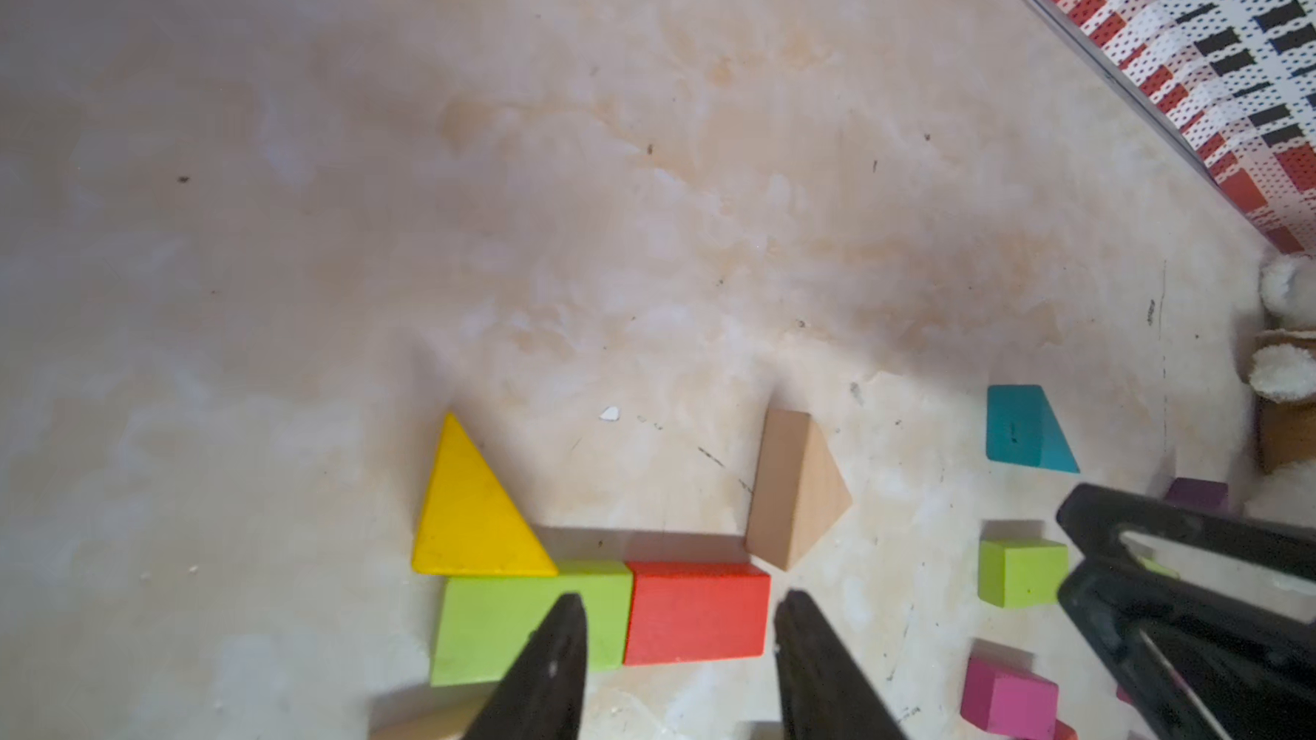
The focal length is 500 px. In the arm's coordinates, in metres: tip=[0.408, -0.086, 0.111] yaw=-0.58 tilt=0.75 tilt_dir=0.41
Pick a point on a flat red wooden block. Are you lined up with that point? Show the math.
Flat red wooden block: pixel (696, 615)
Going straight down, the gripper lands at: (559, 524)
Error right in the picture ≈ 0.048 m
Error up in the picture ≈ -0.033 m
Picture right, in the arm's axes = (cos(yaw), sin(yaw)) = (cos(-0.58), sin(-0.58)) = (0.836, -0.548)
Picture up, in the arm's axes = (-sin(yaw), cos(yaw)) = (0.548, 0.836)
Move = error right × picture right + error up × picture up = 0.048 × (0.836, -0.548) + (-0.033) × (0.548, 0.836) = (0.022, -0.054) m
Target = tip + move = (0.408, -0.086) + (0.022, -0.054) = (0.430, -0.140) m
Length of the move = √(0.022² + (-0.054)²) = 0.058 m
Lined up (within 0.02 m)? 0.058 ≥ 0.02, so no
